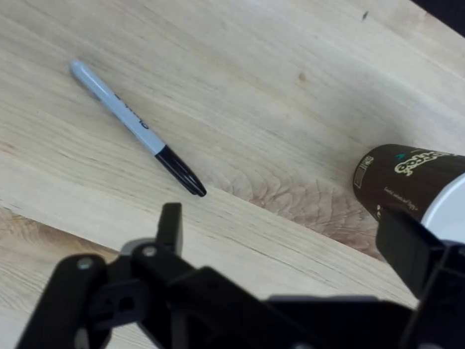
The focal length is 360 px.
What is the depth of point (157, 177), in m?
0.293
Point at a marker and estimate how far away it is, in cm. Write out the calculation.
Location: (154, 144)
Edges: (71, 61), (204, 195)
Span in the image = sqrt((204 - 71)^2 + (195 - 61)^2) = 189 px
Actual span ≈ 13.8 cm
Distance from the camera = focal length * actual span / span in the image = 360 * 13.8 / 189 = 26.3 cm
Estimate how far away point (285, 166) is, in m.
0.304
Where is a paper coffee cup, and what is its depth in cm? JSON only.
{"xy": [417, 177], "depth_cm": 23.5}
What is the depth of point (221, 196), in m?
0.305
